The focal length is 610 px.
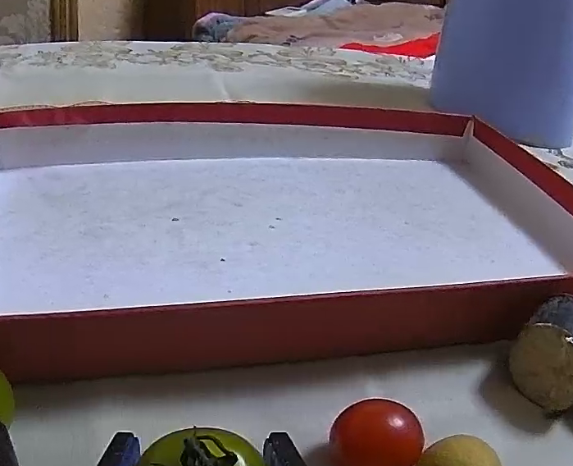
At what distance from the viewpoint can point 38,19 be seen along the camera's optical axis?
1.03 metres

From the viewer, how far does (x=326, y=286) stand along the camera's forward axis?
0.27 metres

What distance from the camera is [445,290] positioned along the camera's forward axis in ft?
0.71

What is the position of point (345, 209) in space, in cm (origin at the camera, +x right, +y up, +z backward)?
(3.2, 1.3, -33.2)

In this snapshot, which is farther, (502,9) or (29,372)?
(502,9)

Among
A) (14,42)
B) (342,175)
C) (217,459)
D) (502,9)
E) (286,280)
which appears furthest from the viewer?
(14,42)

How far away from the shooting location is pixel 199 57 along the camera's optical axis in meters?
0.64

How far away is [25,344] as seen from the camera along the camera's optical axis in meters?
0.18

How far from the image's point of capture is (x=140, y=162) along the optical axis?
355 mm

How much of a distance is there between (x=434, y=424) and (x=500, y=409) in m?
0.03

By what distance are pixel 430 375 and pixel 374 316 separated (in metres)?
0.03

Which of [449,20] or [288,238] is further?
[449,20]

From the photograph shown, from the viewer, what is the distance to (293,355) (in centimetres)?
21.6

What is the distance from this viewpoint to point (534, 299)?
23.5cm

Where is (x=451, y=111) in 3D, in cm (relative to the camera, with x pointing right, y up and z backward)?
(15.4, 11.4, -54.9)

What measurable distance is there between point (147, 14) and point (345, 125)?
1.06 meters

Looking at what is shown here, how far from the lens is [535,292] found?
0.763 ft

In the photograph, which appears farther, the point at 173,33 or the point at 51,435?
the point at 173,33

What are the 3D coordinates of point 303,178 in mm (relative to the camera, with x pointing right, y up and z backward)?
(10, 32, -361)

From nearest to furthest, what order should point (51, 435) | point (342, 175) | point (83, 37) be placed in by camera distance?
point (51, 435) → point (342, 175) → point (83, 37)

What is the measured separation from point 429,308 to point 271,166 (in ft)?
0.57

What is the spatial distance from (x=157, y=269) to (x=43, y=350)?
0.273 feet

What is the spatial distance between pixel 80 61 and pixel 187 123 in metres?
0.29
